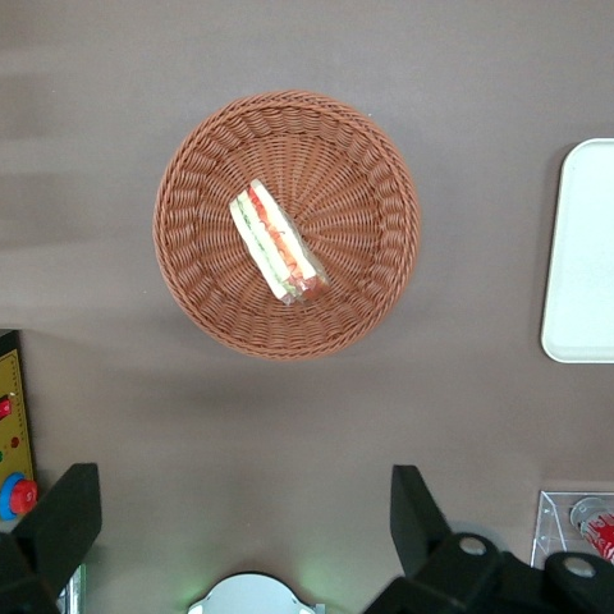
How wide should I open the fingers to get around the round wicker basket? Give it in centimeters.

29.0

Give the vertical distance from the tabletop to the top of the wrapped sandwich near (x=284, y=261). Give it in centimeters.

13.0

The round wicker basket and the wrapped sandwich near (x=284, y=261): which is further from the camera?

round wicker basket

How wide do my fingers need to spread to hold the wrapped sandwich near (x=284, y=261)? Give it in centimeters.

5.4

